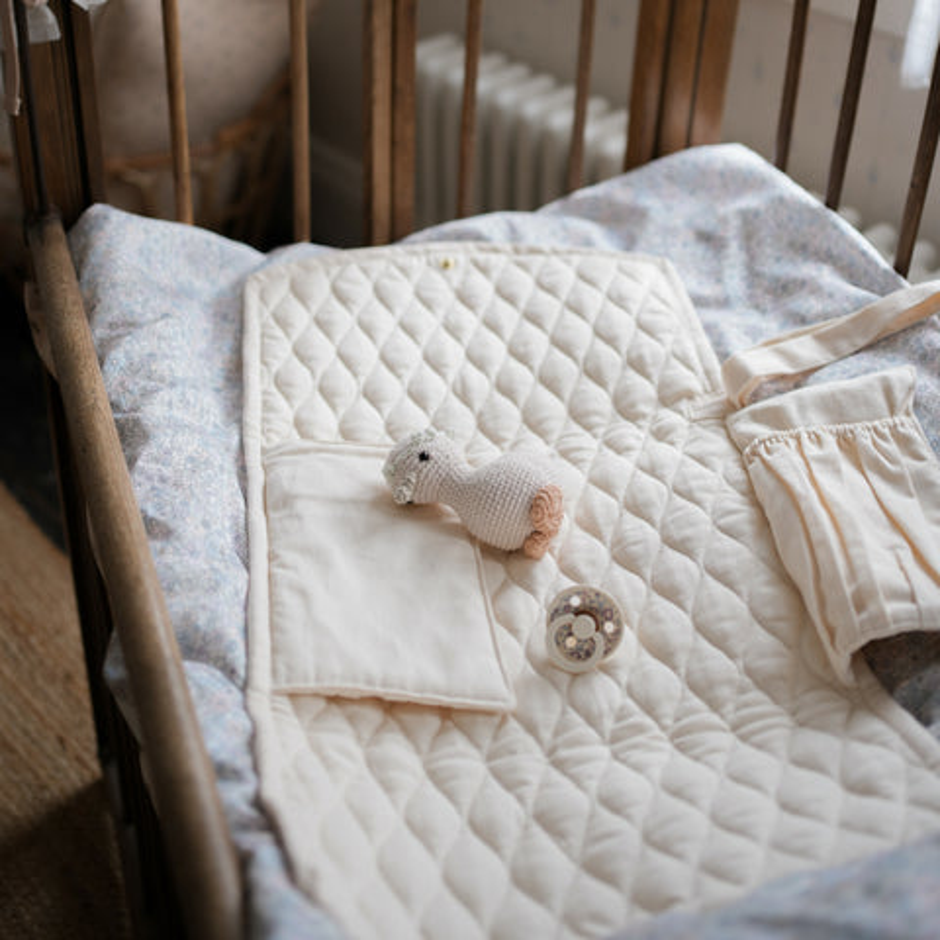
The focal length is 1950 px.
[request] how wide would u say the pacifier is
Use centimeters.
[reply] Around 4.3 cm, I'd say.
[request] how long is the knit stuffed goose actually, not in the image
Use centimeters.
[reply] It's about 9.6 cm long.
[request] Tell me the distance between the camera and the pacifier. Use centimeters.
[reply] The camera is 96.4 cm from the pacifier.
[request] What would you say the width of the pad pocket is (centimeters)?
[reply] I'd put it at 11.9 cm.
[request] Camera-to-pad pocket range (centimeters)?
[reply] The camera is 99.3 cm from the pad pocket.
